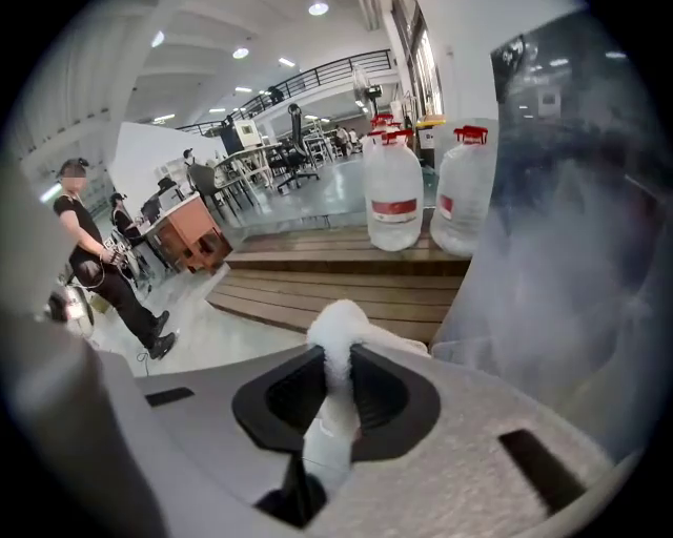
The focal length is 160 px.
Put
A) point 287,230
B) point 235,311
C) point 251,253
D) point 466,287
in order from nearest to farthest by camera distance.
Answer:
point 466,287 → point 235,311 → point 251,253 → point 287,230

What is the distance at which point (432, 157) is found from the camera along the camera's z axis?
1.463 meters

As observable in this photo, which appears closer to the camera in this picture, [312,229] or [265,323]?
[265,323]

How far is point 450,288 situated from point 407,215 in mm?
394

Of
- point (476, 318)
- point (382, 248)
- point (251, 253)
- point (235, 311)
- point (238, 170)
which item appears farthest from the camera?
point (238, 170)

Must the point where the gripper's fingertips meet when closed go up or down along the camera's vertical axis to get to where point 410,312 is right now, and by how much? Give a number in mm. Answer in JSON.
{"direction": "down", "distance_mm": 155}

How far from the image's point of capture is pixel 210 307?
1.083 metres

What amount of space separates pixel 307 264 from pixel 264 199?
1.898 metres

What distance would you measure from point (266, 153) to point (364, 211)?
249.9cm

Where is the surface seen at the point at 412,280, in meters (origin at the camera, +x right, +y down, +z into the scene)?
(0.374, 0.081, 0.737)

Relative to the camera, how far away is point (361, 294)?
74.8 cm

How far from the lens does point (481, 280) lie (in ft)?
0.630

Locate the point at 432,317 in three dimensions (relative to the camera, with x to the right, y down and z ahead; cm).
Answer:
(39.1, 22.3, 57.2)

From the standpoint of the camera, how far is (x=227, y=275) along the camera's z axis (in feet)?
3.842

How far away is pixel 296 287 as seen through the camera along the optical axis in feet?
2.912

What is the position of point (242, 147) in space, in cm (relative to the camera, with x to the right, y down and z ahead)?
(-136.1, -166.9, 176.5)

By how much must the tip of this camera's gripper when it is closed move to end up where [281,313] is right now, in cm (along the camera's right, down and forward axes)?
(-28.3, 20.7, 66.7)

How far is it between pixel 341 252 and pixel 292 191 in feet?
5.439

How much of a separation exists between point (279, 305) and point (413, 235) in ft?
2.593

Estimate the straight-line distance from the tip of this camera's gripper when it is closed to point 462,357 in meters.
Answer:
0.287

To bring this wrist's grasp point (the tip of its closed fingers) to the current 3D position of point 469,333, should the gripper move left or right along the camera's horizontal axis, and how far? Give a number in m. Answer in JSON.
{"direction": "right", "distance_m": 0.232}

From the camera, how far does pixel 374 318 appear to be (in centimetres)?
64.0

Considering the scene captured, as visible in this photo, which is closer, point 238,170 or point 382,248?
point 382,248

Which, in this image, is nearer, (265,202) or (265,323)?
(265,323)

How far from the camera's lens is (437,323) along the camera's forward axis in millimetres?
549

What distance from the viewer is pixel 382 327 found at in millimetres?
604

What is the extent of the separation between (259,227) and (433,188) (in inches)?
61.49
